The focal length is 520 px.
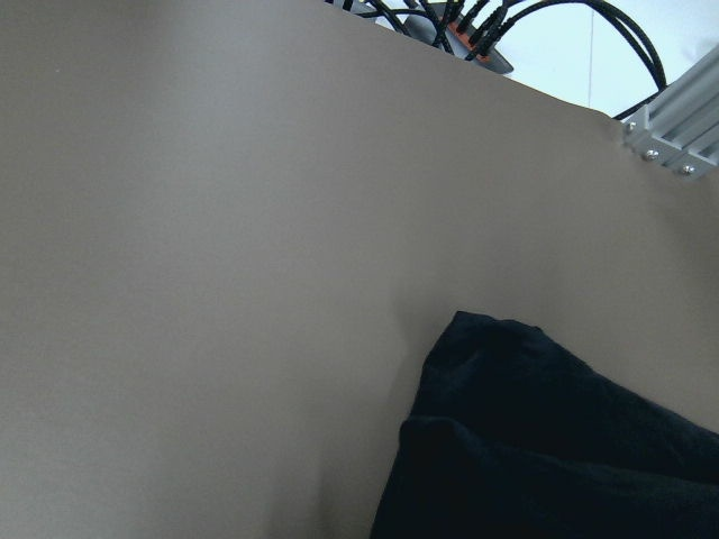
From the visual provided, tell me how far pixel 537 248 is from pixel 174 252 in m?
0.227

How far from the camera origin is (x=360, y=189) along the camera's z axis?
0.328m

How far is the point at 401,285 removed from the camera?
309 mm

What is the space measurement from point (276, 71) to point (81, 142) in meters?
0.131

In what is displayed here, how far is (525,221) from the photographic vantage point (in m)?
0.353

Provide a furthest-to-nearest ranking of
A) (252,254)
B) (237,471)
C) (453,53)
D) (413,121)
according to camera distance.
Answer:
(453,53)
(413,121)
(252,254)
(237,471)

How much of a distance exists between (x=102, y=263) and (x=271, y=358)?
98 mm

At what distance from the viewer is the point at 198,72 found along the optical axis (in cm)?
33.1

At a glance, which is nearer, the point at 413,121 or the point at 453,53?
the point at 413,121

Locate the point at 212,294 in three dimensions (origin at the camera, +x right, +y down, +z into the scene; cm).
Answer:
(-7.7, 1.2, 27.5)

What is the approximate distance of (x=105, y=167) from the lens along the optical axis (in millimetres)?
288

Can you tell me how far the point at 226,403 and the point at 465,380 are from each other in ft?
0.421

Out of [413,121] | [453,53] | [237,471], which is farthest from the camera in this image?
[453,53]

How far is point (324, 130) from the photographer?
1.114 feet

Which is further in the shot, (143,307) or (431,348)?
(431,348)

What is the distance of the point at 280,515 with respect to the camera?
0.795ft

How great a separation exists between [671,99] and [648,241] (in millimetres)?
100

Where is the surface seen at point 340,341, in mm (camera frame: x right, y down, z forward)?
(-10, 38, 284)

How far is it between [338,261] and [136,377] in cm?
12.3

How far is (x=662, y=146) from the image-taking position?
376 mm

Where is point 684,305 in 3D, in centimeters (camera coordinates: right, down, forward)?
(22.5, 2.3, 36.2)

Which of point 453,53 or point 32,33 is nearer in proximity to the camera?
point 32,33

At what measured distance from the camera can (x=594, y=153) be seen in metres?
0.389
